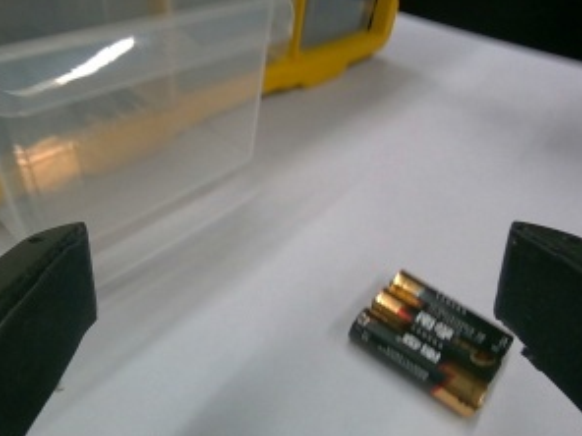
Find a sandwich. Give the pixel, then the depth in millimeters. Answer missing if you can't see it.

missing

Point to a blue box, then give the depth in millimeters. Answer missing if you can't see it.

missing

